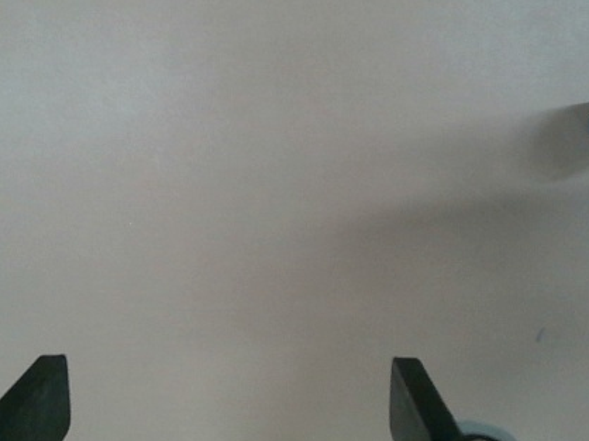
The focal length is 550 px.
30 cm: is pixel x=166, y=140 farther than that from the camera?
yes
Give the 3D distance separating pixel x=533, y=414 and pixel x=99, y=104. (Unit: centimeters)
about 62.4 cm
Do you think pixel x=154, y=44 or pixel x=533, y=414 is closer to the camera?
pixel x=154, y=44
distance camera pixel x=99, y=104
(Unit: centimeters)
about 58.7 cm
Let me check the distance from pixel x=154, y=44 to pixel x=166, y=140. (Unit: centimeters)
about 10.5 cm
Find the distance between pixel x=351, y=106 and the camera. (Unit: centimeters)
about 60.0 cm
